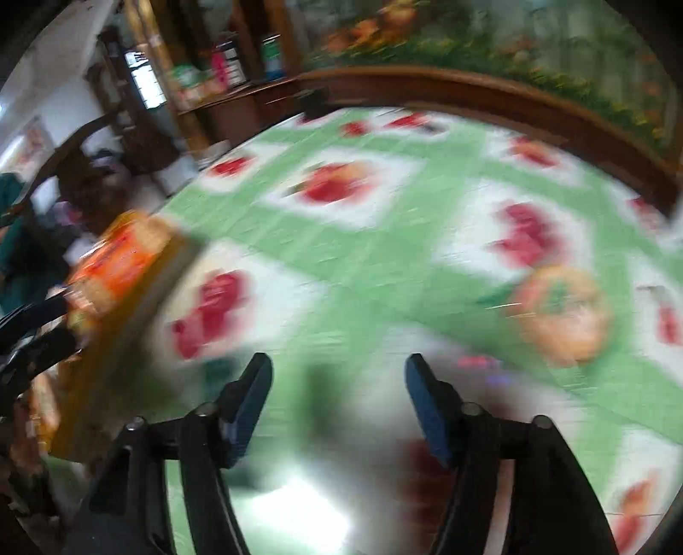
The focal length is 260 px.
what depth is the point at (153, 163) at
257 cm

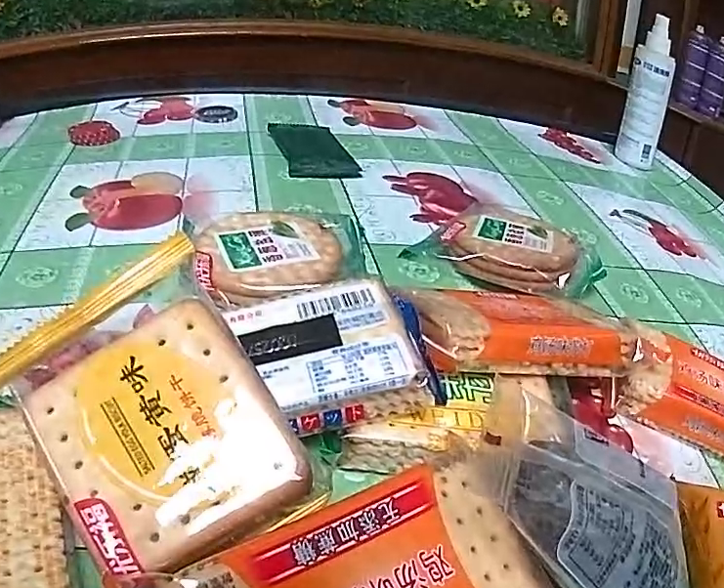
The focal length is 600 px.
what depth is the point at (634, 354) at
25 cm

